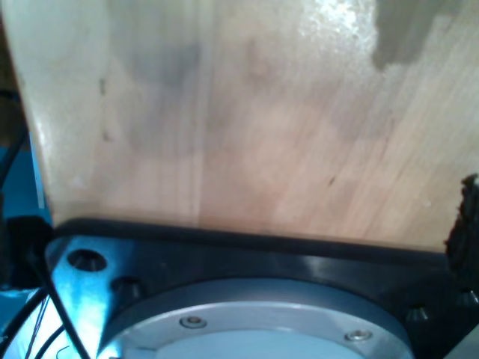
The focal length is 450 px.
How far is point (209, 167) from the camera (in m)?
0.118
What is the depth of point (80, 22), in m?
0.092
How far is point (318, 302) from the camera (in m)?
0.137
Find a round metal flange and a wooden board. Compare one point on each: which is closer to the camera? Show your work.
Round metal flange: at (228, 318), depth ~ 14.1 cm
Wooden board: at (308, 119), depth ~ 10.7 cm
Depths: 10.7 < 14.1
Answer: wooden board
